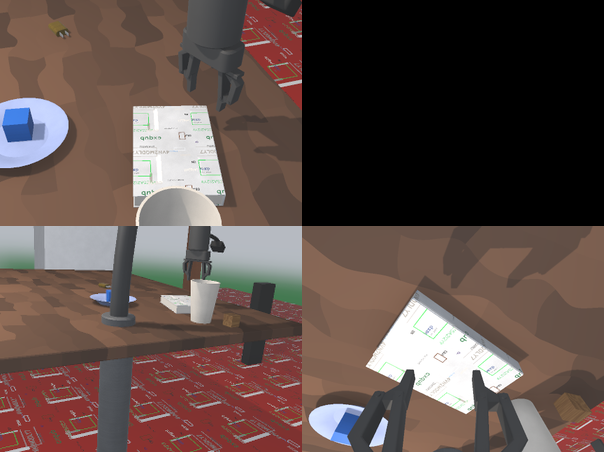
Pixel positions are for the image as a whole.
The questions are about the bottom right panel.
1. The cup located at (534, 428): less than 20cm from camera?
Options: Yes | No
No
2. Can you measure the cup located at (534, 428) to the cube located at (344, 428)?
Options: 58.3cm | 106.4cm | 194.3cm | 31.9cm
31.9cm
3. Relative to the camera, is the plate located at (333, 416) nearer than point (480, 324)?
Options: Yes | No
No
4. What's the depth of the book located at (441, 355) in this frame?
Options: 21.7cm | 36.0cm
21.7cm
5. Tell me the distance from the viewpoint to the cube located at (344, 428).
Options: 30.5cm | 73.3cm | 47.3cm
30.5cm
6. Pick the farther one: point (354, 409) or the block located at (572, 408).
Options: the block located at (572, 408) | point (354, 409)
point (354, 409)
